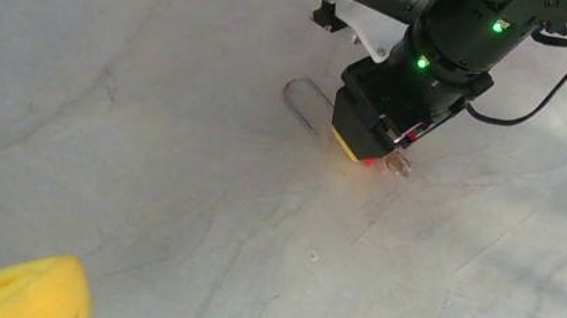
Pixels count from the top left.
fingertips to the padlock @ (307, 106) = 15 inches
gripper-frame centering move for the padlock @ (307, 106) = left 1 inch, then down 6 inches
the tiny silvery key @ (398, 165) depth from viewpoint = 18 inches
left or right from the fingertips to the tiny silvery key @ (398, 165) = right
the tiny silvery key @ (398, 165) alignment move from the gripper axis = right 2 inches, then down 7 inches
